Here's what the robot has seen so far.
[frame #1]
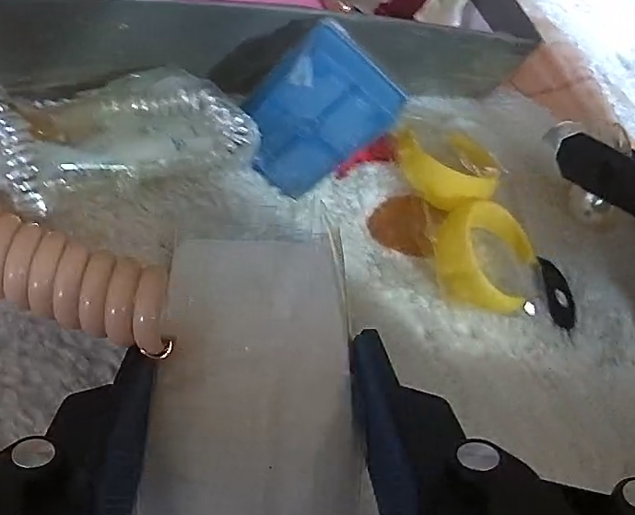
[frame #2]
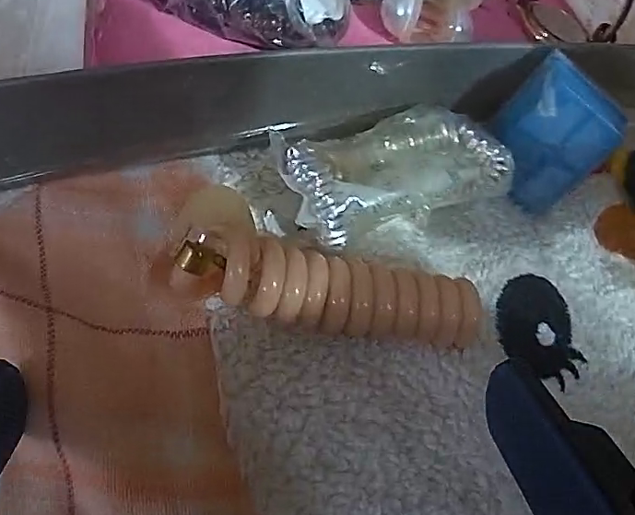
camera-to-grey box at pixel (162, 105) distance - 130 millimeters
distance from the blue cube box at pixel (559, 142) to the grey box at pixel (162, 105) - 109 millimeters
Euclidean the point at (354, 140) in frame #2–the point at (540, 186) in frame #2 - 60 millimeters
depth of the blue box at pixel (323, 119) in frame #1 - 143 millimeters
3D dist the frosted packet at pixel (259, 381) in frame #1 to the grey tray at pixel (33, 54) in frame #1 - 92 millimeters
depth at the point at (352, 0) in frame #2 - 202 millimeters
